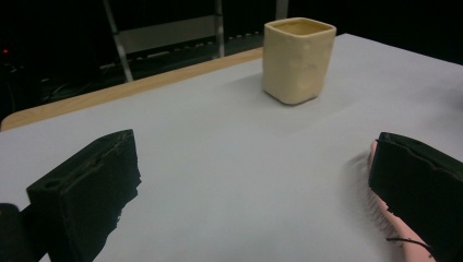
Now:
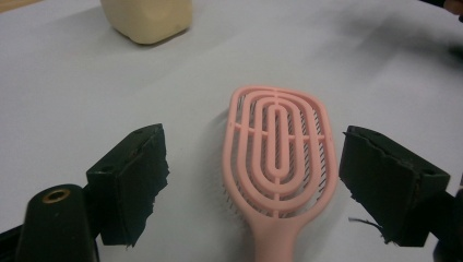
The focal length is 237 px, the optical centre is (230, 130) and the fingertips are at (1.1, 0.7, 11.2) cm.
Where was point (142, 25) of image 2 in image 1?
[292, 91]
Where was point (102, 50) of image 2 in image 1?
[256, 106]
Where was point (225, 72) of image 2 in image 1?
[351, 129]
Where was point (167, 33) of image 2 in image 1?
[305, 98]
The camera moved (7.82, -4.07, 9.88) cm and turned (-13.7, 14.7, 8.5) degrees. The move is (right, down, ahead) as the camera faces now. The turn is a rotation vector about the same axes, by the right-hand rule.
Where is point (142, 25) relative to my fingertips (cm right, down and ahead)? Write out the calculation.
Match in image 1: (292, 91)
Lens distortion: small
With the camera's turn undone = (292, 91) rotated by (13.7, -14.7, -8.5) degrees = (221, 27)
Parallax in x = 221 - 142 = 79 px
Pixels from centre = 221 - 230 = -9 px
Depth = (focal length * move right - pixels from centre * move ahead) / parallax = (237 * 7.82 - (-9) * 9.88) / 79 = (1853.34 - (-88.92)) / 79 = 1942.26 / 79 = 24.6 cm
Right of the camera = (x - centre x) * depth / focal length = (142 - 230) * 24.6 / 237 = -9.1 cm
Down from the camera = (y - centre y) * depth / focal length = (25 - 130) * 24.6 / 237 = -10.9 cm
Offset = (right, down, depth) - fingertips = (-9.1, -10.9, 24.6) - (1.1, 0.7, 11.2) = (-10.2, -11.6, 13.4) cm
Between the fingers? no
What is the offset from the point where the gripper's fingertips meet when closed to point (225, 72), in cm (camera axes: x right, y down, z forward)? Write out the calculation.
Match in image 1: (351, 129)
Lens distortion: small
With the camera's turn undone = (351, 129) rotated by (13.7, -14.7, -8.5) degrees = (279, 61)
Parallax in x = 279 - 225 = 54 px
Pixels from centre = 279 - 230 = 49 px
Depth = (focal length * move right - pixels from centre * move ahead) / parallax = (237 * 7.82 - 49 * 9.88) / 54 = (1853.34 - 484.12) / 54 = 1369.22 / 54 = 25.4 cm
Right of the camera = (x - centre x) * depth / focal length = (225 - 230) * 25.4 / 237 = -0.5 cm
Down from the camera = (y - centre y) * depth / focal length = (72 - 130) * 25.4 / 237 = -6.2 cm
Offset = (right, down, depth) - fingertips = (-0.5, -6.2, 25.4) - (1.1, 0.7, 11.2) = (-1.6, -6.9, 14.2) cm
Between the fingers? no
